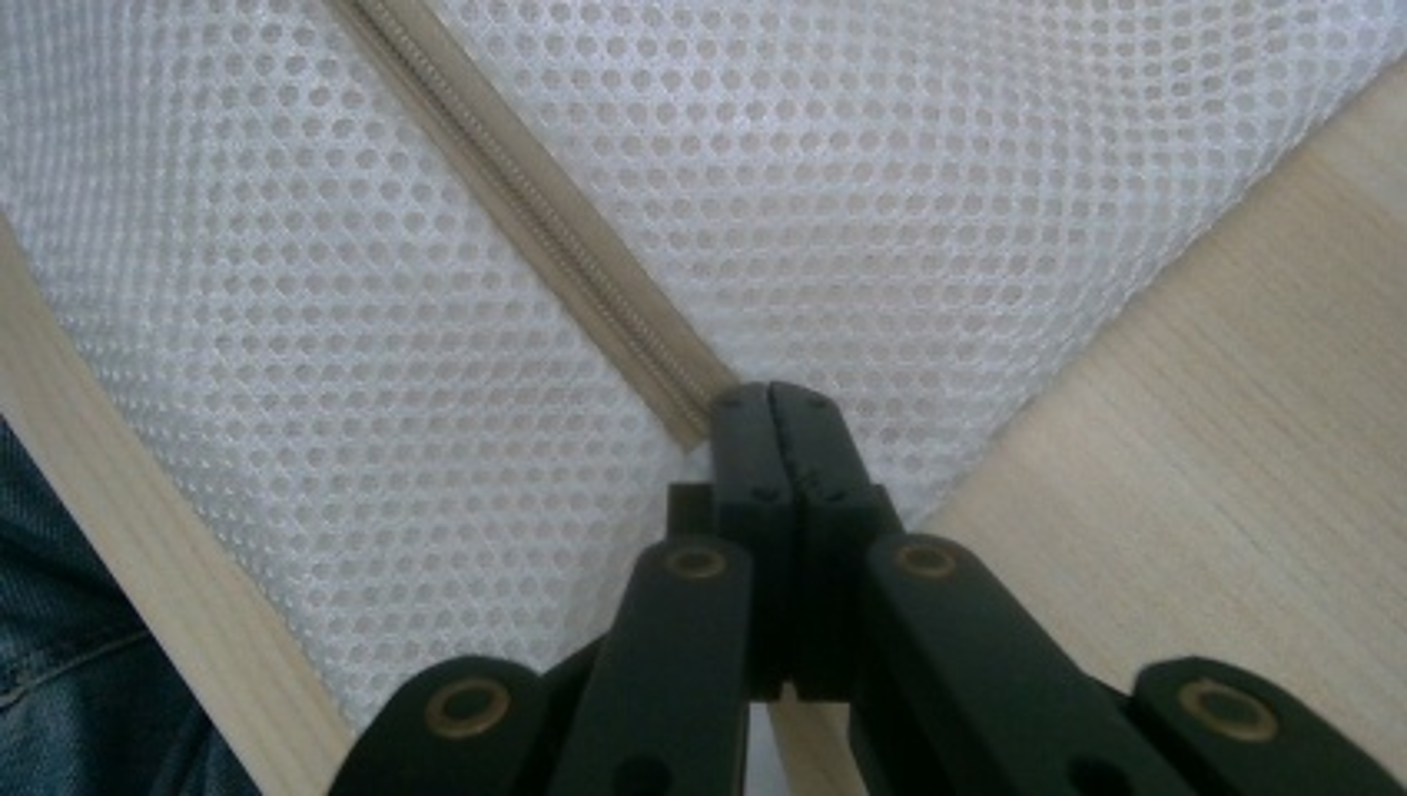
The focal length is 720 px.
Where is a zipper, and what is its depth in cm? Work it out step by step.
Location: (549, 227)
Edge pixels: (503, 231), (569, 175)
Size in the image = √((569 - 503)² + (231 - 175)²) = 87 px
True size ≈ 1.4 cm
Distance = focal length × true size / size in the image = 720 × 1.4 / 87 = 11.6 cm
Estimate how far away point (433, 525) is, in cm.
9.8
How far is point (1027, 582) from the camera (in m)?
0.10
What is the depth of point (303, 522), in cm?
9.9
